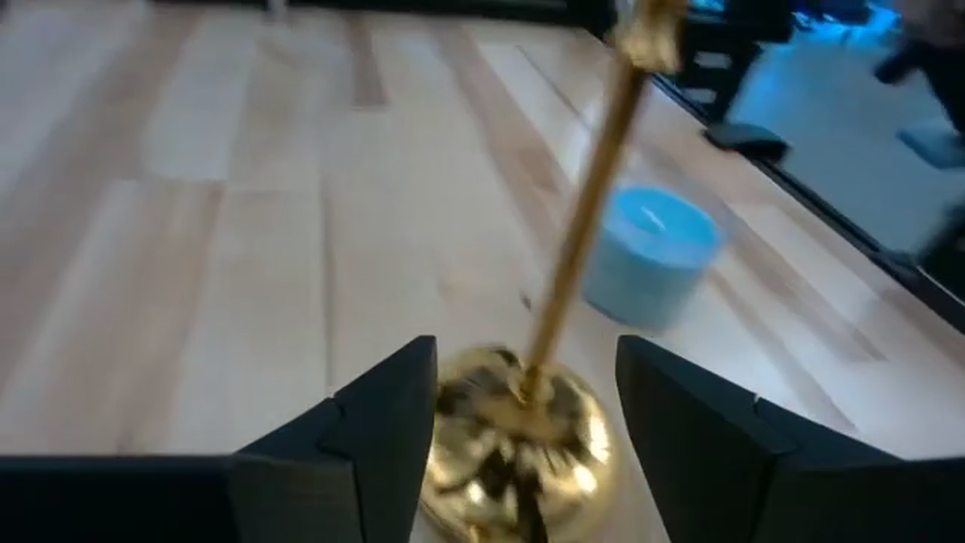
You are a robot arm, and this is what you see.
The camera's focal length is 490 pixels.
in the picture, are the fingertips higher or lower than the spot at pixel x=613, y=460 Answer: higher
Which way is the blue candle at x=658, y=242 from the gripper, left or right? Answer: right
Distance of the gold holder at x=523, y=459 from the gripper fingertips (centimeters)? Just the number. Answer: 3.8
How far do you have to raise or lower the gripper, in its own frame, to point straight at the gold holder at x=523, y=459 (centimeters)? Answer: 3.6 down
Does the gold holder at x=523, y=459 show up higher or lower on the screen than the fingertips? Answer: lower
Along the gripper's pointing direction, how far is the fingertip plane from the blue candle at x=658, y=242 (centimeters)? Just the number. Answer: 7.5
